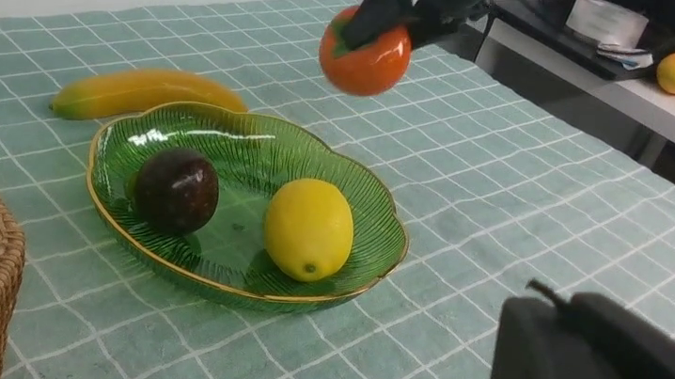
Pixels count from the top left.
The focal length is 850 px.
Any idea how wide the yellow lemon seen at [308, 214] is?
6.3 cm

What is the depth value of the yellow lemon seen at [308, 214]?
59.5 cm

